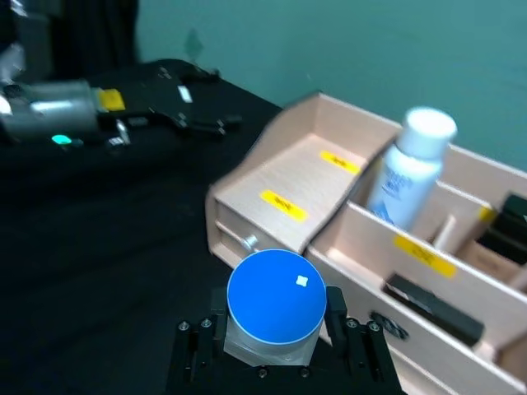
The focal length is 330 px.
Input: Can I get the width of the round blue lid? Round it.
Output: 5 cm
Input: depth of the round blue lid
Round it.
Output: 15 cm
